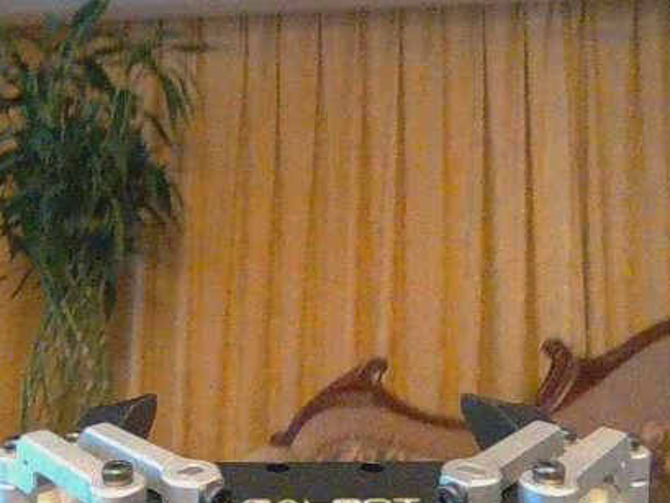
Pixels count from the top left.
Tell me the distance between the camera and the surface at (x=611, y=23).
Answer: The depth is 2.73m.
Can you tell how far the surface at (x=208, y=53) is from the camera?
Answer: The depth is 2.81m.
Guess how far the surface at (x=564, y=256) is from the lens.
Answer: Close to 2.58m.
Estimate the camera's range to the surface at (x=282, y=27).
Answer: I'd say 2.83m.
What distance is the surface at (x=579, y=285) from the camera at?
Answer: About 2.60m.
